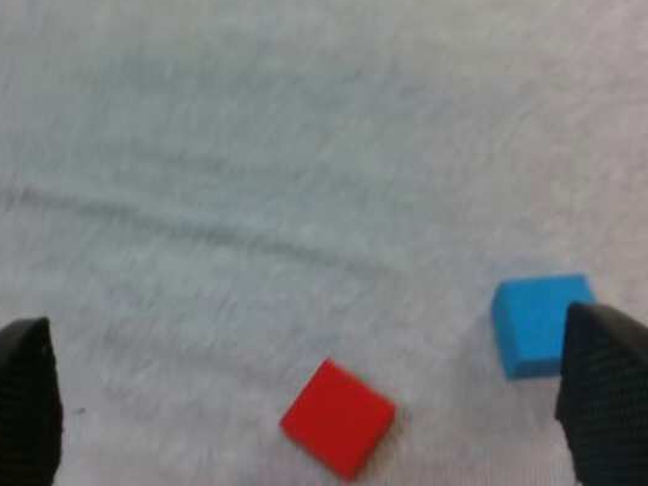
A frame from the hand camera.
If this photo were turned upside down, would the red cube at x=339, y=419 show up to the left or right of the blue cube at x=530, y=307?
Right

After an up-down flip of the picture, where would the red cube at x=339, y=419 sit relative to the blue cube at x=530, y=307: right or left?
Left

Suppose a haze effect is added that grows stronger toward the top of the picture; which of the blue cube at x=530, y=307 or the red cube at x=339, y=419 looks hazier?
The blue cube

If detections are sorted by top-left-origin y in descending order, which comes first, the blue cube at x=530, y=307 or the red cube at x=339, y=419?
The red cube

